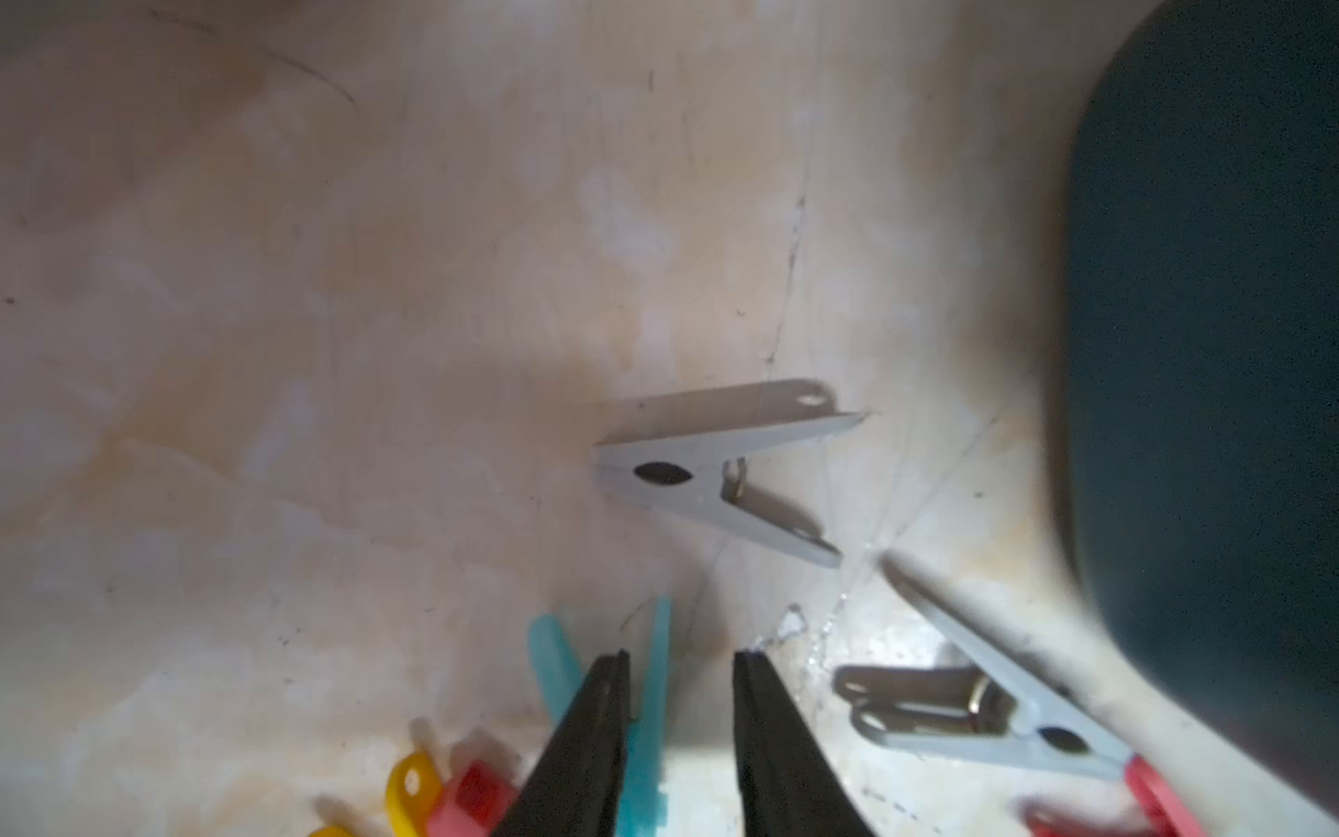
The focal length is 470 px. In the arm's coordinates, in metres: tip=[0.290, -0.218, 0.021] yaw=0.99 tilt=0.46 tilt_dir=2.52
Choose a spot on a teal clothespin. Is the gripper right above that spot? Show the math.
Teal clothespin: pixel (645, 723)
Where the gripper would land: (674, 649)
Offset right in the image ≈ -0.006 m
Offset up in the image ≈ -0.014 m
Image right, in the arm's axes = (cos(yaw), sin(yaw)) = (cos(0.99), sin(0.99)) = (0.549, 0.836)
Image up, in the arm's axes = (-sin(yaw), cos(yaw)) = (-0.836, 0.549)
Move = offset right × image right + offset up × image up = -0.006 × (0.549, 0.836) + (-0.014) × (-0.836, 0.549) = (0.008, -0.013) m
Target = tip + move = (0.290, -0.218) + (0.008, -0.013) = (0.298, -0.231) m
Distance to move = √(0.008² + (-0.013)²) = 0.015 m
Lined up (within 0.02 m)? 0.015 < 0.02, so yes
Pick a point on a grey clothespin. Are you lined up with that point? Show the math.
Grey clothespin: pixel (717, 472)
Where the gripper would land: (674, 649)
Offset right in the image ≈ 0.009 m
Offset up in the image ≈ 0.039 m
Image right, in the arm's axes = (cos(yaw), sin(yaw)) = (cos(0.99), sin(0.99)) = (0.549, 0.836)
Image up, in the arm's axes = (-sin(yaw), cos(yaw)) = (-0.836, 0.549)
Move = offset right × image right + offset up × image up = 0.009 × (0.549, 0.836) + 0.039 × (-0.836, 0.549) = (-0.028, 0.029) m
Target = tip + move = (0.290, -0.218) + (-0.028, 0.029) = (0.262, -0.189) m
Distance to move = √((-0.028)² + 0.029²) = 0.040 m
Lined up (within 0.02 m)? 0.040 ≥ 0.02, so no
